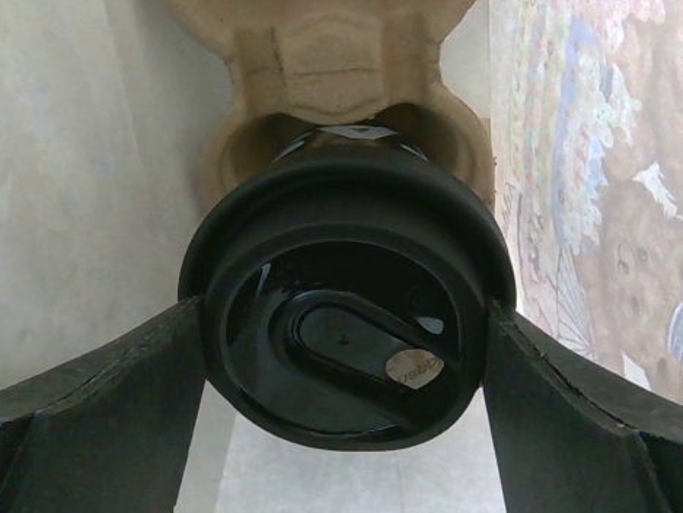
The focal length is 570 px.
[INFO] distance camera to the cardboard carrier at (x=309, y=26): 16.6 centimetres
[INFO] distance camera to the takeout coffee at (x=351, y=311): 13.4 centimetres
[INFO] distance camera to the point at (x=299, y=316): 13.6 centimetres
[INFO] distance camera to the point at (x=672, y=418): 7.2 centimetres
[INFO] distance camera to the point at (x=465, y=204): 13.4 centimetres
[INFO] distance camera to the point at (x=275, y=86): 18.0 centimetres
